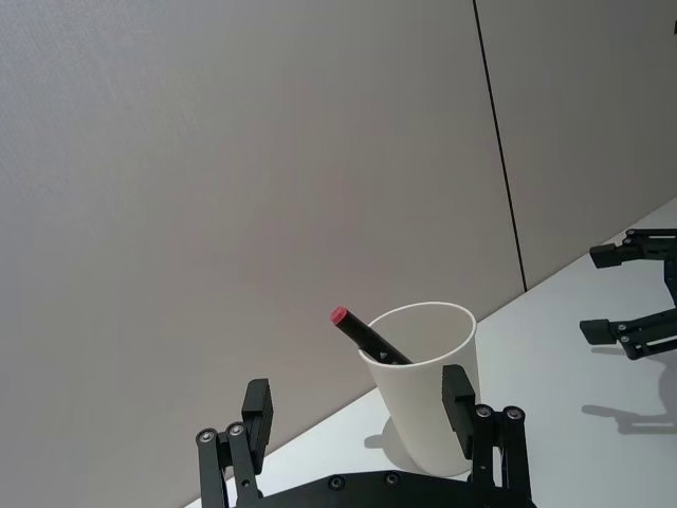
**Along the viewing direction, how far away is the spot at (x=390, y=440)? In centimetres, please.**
36.1

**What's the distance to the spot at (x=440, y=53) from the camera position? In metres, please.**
0.422

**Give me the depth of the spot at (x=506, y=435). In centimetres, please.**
14.7

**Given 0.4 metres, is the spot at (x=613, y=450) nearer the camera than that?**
Yes

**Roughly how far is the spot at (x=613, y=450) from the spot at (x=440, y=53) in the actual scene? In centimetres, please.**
37.7

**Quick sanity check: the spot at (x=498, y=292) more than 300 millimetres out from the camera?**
Yes

